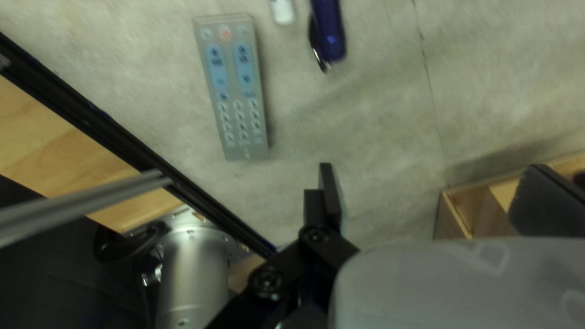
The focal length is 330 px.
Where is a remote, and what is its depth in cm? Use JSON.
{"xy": [232, 91], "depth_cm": 30.0}
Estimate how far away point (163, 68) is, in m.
0.298
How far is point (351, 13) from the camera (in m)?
0.287
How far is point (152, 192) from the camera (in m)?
0.423
